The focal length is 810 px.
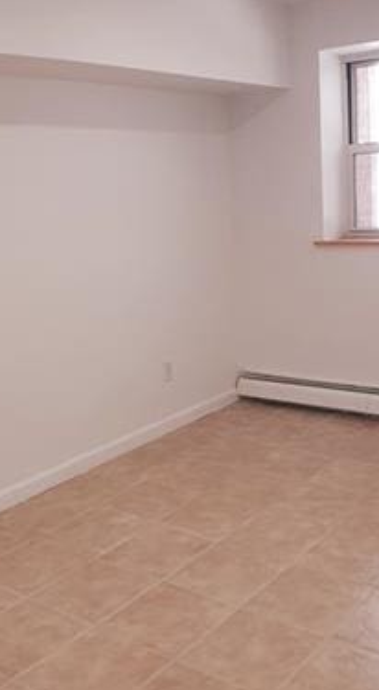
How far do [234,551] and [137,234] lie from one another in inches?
75.2

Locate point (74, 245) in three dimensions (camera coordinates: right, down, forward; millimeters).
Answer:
(-558, -486, 4016)

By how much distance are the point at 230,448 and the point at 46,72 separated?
6.89 ft

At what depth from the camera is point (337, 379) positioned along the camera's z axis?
4877 mm

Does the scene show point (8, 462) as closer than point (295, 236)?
Yes

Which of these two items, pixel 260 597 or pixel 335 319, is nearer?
pixel 260 597

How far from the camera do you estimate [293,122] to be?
15.6 feet

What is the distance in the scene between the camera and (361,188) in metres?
4.83

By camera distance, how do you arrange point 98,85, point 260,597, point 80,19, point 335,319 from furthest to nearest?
1. point 335,319
2. point 98,85
3. point 80,19
4. point 260,597

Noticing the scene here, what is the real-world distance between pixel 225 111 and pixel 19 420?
2375mm

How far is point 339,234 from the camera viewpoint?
192 inches

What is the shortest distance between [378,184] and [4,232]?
2.27 meters

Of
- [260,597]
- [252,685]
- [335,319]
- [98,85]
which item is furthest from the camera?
[335,319]

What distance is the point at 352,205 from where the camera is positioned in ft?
16.0

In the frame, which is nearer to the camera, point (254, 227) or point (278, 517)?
point (278, 517)

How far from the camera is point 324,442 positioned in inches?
173

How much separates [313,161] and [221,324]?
1.16m

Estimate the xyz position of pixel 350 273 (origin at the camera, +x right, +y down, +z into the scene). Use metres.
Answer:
(0.94, -0.42, 4.69)

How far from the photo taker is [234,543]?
10.7 feet

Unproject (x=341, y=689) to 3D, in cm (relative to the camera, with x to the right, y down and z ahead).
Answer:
(44, 99, 230)

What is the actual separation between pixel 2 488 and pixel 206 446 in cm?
118

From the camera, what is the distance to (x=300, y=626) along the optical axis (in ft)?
8.65

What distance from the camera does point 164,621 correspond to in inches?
107
